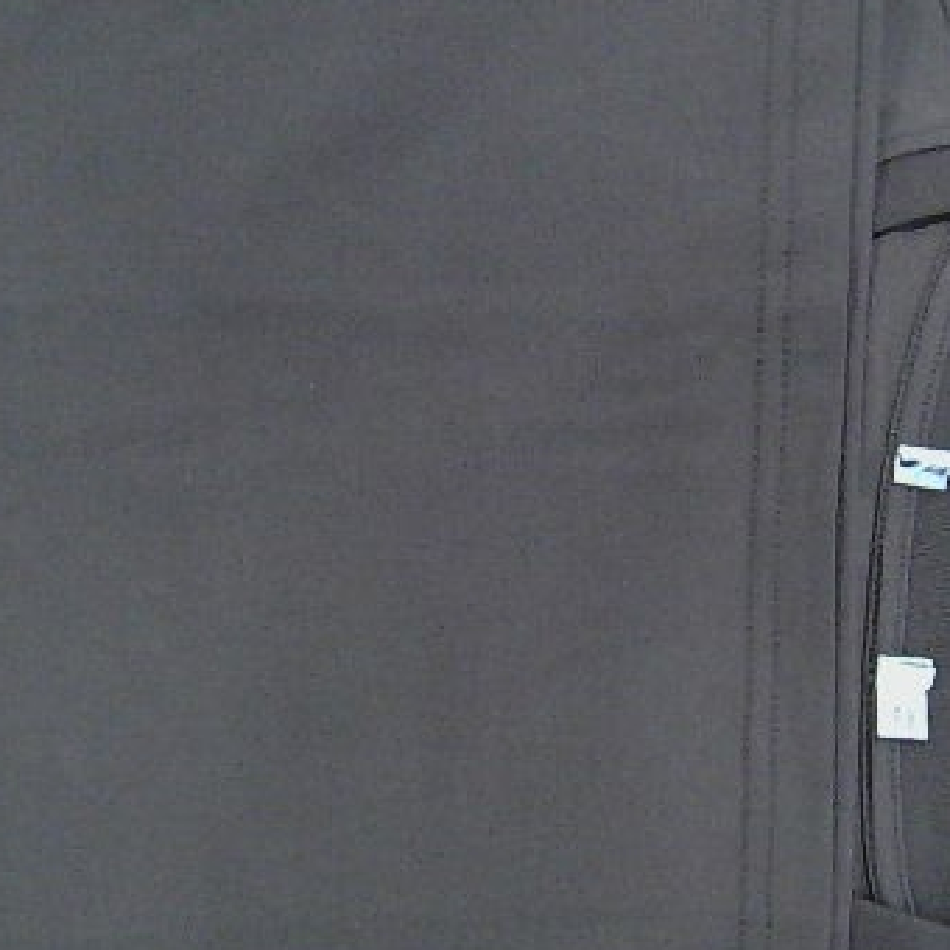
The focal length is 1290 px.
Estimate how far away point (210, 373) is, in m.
0.324
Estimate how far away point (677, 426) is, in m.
0.308
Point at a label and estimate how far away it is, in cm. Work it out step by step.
Location: (906, 677)
Opposite edges: (905, 658), (905, 739)
Size in pixels = 739 - 658 = 81 px
True size ~ 1.9 cm
Depth = focal length * true size / size in pixels = 1290 * 1.9 / 81 = 30.3 cm
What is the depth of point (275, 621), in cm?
32.0
